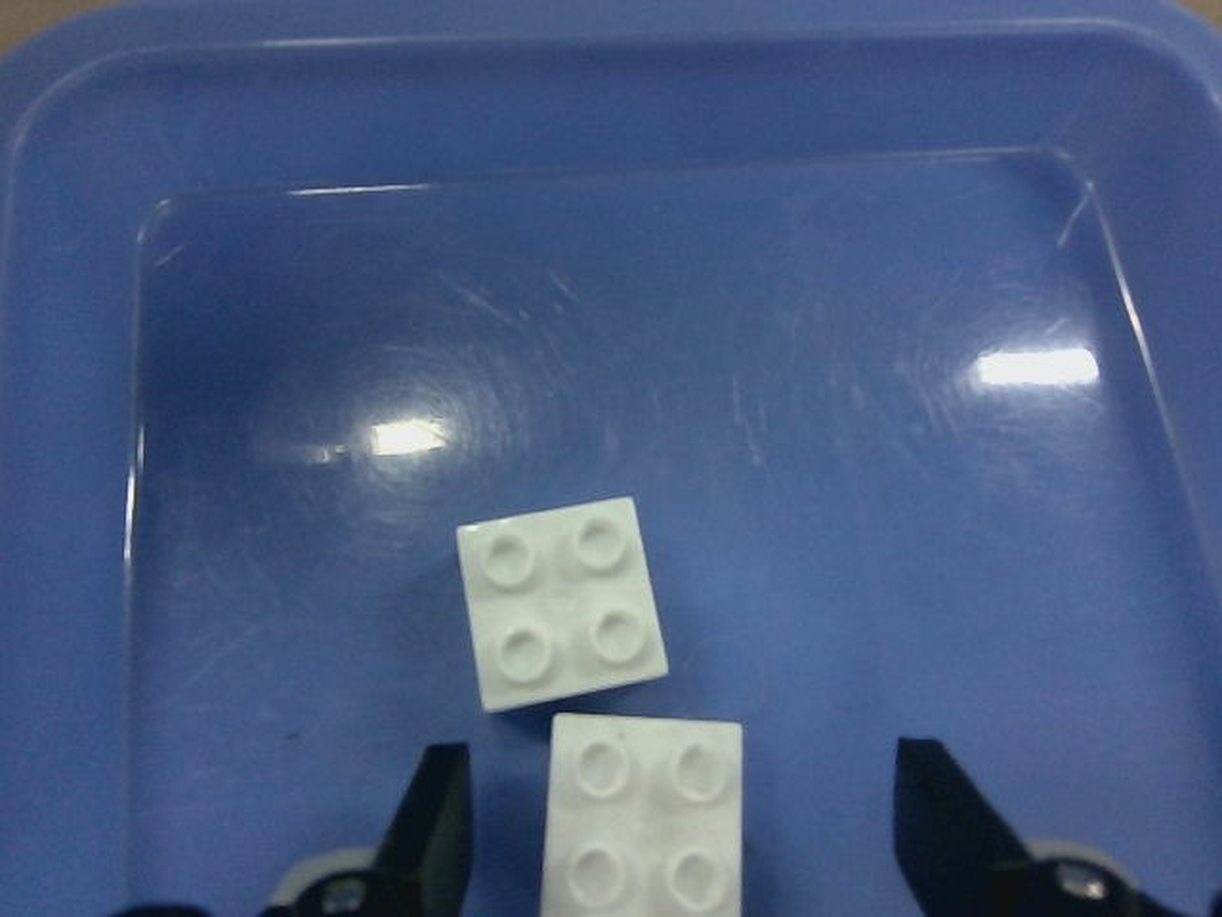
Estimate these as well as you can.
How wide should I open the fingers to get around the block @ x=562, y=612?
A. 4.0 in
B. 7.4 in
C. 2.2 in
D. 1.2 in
D
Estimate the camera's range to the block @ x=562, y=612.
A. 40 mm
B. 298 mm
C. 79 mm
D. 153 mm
D
